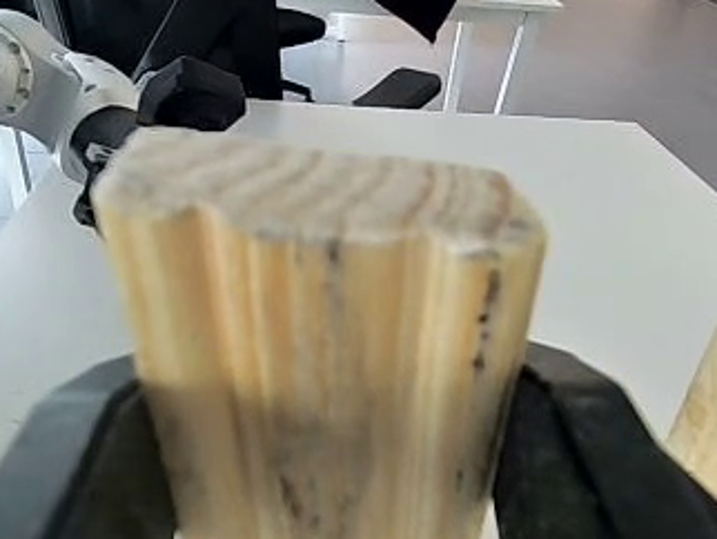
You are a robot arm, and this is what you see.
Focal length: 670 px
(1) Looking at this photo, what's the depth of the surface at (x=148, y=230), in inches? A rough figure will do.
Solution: 3 inches
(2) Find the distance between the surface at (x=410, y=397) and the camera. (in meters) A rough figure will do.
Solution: 0.08 meters
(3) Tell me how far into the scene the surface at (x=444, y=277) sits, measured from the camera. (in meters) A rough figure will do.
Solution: 0.07 meters
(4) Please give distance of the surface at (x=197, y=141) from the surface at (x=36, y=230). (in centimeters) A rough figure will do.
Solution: 48 centimeters
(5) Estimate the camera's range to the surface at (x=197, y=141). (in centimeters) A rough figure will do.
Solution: 8 centimeters
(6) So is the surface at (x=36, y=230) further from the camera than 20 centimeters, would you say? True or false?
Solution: true
